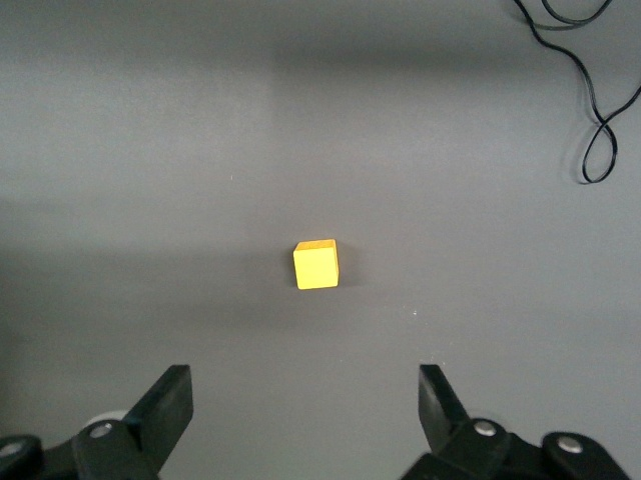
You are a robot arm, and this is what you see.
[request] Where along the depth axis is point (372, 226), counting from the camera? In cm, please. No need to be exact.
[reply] Around 52 cm.
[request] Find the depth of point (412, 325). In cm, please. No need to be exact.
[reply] Around 54 cm.
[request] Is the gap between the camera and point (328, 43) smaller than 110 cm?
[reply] Yes.
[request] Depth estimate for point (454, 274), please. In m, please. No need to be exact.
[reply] Around 0.53 m.
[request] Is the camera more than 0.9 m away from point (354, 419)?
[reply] No.
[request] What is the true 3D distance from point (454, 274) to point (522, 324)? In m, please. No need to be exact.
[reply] Around 0.12 m.
